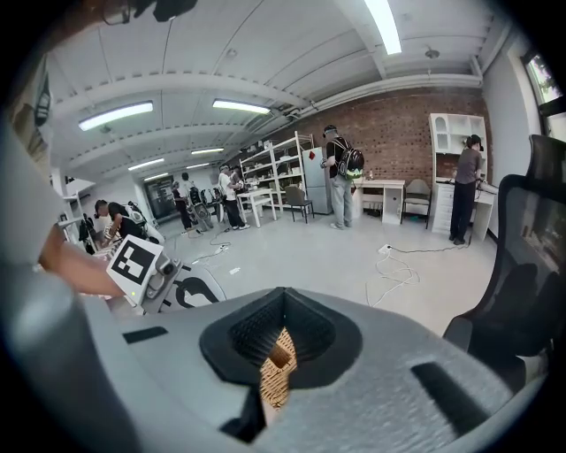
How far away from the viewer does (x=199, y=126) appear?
9.488ft

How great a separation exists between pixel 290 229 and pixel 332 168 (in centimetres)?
141.1

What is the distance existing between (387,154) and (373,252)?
2086 millimetres

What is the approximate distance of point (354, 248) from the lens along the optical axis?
5.588 feet

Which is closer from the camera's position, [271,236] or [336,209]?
[336,209]

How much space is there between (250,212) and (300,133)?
301.0cm

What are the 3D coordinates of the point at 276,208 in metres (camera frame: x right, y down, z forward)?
(-0.283, -0.404, 4.524)

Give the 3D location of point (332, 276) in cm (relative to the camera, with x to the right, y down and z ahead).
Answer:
(51.5, 60.2, 131.3)

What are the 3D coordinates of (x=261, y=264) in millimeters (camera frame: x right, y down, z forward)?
(-313, 603, 1721)

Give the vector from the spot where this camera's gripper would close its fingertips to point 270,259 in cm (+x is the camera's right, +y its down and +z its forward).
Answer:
(-19.6, 50.2, 171.0)

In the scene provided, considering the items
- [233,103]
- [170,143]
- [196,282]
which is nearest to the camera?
[196,282]

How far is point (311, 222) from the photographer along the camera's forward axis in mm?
2860

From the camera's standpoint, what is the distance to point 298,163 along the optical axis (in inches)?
146.27

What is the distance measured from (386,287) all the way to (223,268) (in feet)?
6.50

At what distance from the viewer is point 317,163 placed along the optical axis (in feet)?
9.17

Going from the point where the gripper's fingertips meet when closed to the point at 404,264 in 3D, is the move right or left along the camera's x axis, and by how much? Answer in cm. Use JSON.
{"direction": "right", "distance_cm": 136.8}

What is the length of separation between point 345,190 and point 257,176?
12.193 ft

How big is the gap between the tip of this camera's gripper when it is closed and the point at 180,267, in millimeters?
197

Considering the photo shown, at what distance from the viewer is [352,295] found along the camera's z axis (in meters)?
1.04

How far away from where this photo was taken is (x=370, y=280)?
112.2 centimetres

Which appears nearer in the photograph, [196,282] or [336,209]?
[196,282]

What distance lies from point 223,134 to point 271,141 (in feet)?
6.68

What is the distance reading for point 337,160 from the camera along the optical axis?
5.877ft

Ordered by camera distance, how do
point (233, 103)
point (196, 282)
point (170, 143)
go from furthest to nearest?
1. point (170, 143)
2. point (233, 103)
3. point (196, 282)

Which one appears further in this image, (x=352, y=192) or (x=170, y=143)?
(x=170, y=143)

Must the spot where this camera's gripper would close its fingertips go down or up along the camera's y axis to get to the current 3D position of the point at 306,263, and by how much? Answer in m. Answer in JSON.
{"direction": "down", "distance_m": 0.488}

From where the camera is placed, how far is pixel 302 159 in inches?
122.64
